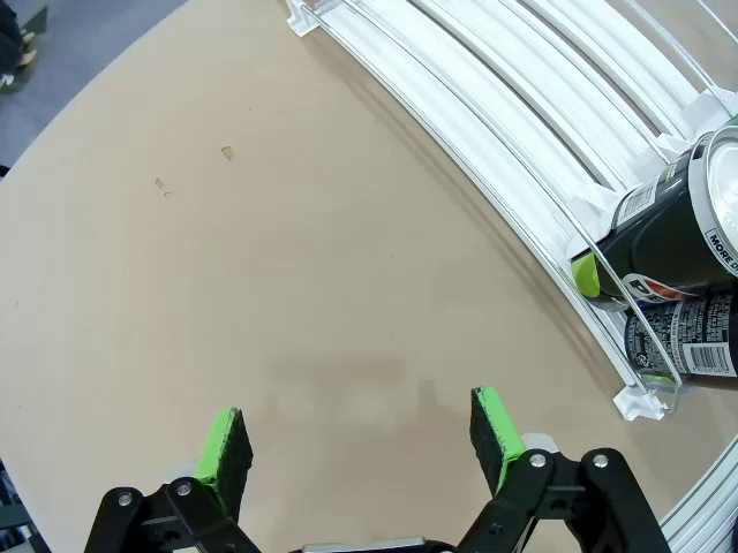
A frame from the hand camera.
Out of the point at 36,263 and the point at 301,512, which is closer in?
[1] the point at 301,512
[2] the point at 36,263
Answer:
[1] the point at 301,512
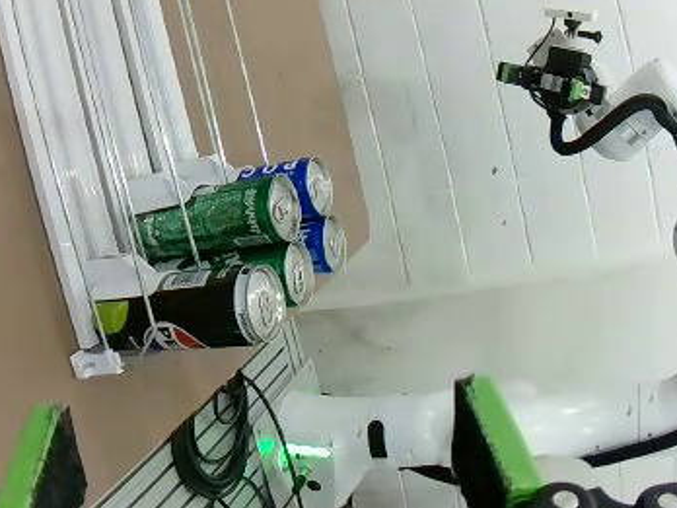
Out of the point at 413,94 and the point at 314,246, which is closer in?
[1] the point at 413,94
[2] the point at 314,246
Answer:
[2] the point at 314,246
